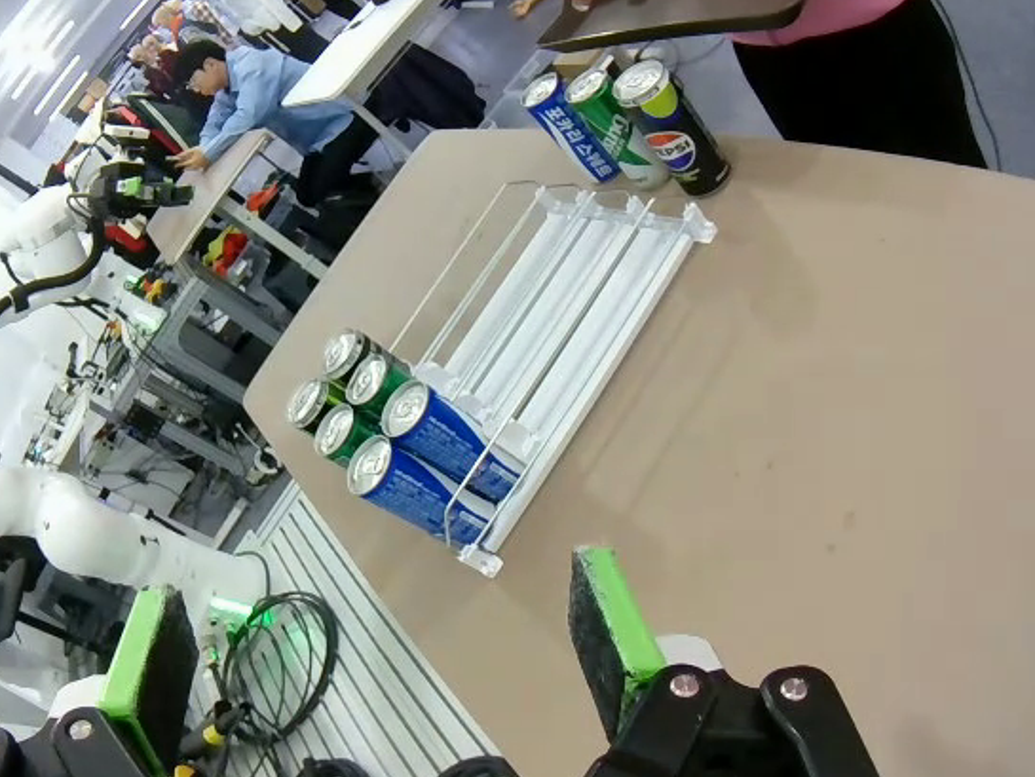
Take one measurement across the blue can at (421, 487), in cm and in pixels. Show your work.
Real span ≈ 4.7 cm
Opposite edges: (402, 518), (433, 469)
Span in pixels = √((433 − 402)² + (518 − 469)²) = 58 px
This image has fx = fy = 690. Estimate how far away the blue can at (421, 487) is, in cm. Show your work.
Distance = focal length × real span ÷ span in pixels = 690 × 4.7 ÷ 58 = 55.9 cm
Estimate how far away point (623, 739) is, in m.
0.085
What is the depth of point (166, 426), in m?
2.675
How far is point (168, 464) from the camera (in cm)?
346.1
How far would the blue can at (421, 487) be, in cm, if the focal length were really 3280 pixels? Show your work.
Distance = focal length × real span ÷ span in pixels = 3280 × 4.7 ÷ 58 = 265.8 cm
